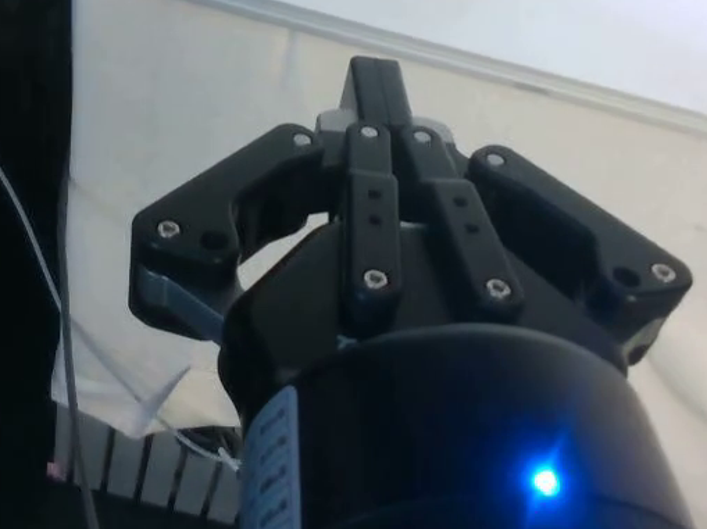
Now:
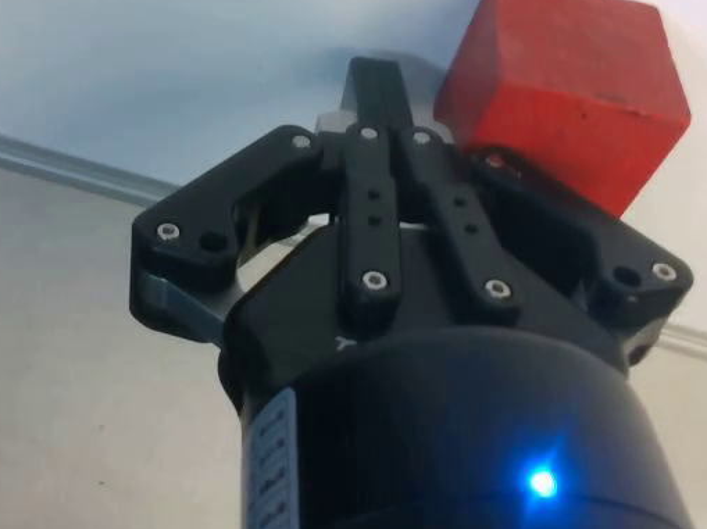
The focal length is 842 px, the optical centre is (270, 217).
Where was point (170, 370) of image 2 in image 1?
hidden
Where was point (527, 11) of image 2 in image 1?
out of view
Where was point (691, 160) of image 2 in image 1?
out of view
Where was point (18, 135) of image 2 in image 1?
out of view
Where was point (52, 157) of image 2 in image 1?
out of view
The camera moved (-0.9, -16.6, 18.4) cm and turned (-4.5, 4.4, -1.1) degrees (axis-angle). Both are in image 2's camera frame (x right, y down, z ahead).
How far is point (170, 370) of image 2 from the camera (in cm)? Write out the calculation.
Same point in image 1: hidden, so can't triangulate
Depth by eye ≈ 43.2 cm
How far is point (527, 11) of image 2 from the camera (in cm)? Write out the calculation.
Same point in image 1: out of view, so can't triangulate
Depth by eye ≈ 24.0 cm
